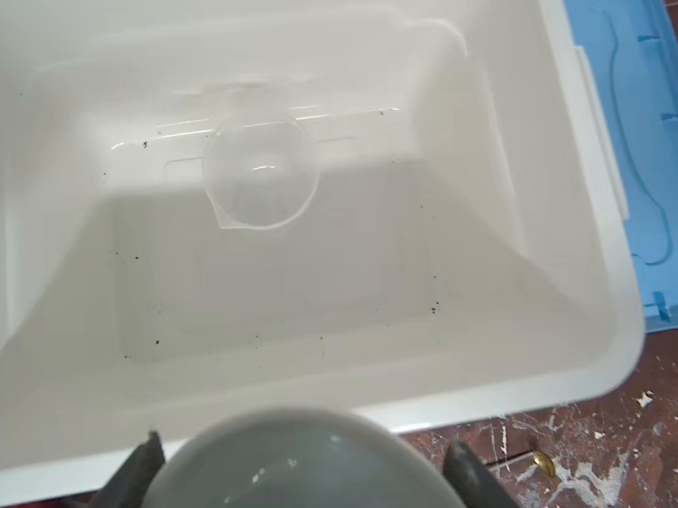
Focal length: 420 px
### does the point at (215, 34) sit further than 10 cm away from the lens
yes

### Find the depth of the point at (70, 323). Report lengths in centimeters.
26.4 cm

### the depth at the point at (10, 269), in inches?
8.6 in

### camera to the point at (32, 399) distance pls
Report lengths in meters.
0.215 m

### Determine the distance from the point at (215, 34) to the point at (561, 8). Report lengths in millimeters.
196 mm

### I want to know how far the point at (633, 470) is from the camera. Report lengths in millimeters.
379 mm

